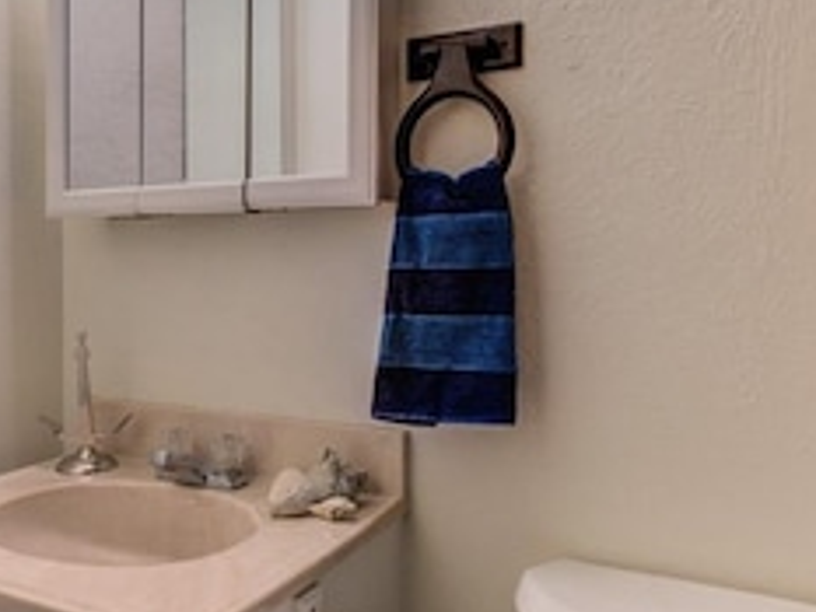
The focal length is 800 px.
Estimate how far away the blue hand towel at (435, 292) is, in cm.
106.7
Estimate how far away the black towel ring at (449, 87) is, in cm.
112.8
